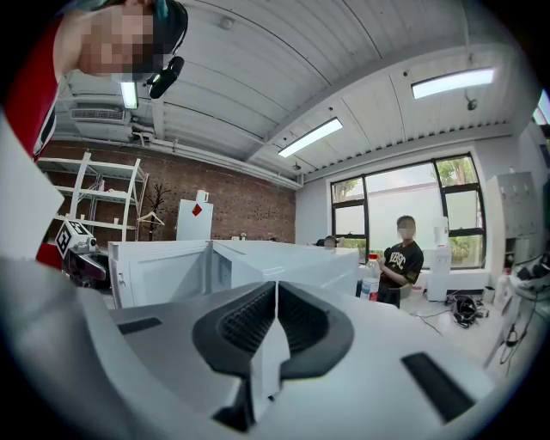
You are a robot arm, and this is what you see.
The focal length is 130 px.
### depth check: the point at [374, 259] vs the point at [268, 156], which is farther
That's the point at [268, 156].

### Tell me how far into the scene the point at [390, 282] sits, measured from the camera. In m, please. Roughly is fine.
Depth: 0.8 m.

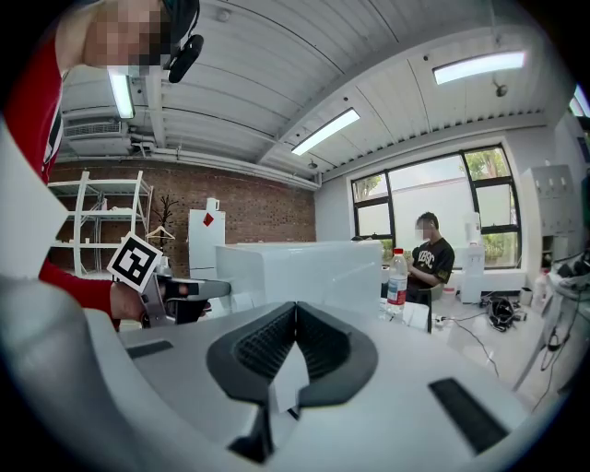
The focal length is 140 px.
### depth check: the point at [336, 302] vs the point at [399, 206], which is farther
That's the point at [399, 206].

### Tell me how far into the scene the point at [188, 187] sits, measured from the camera. In m, please. Roughly is fine.
Depth: 2.1 m.

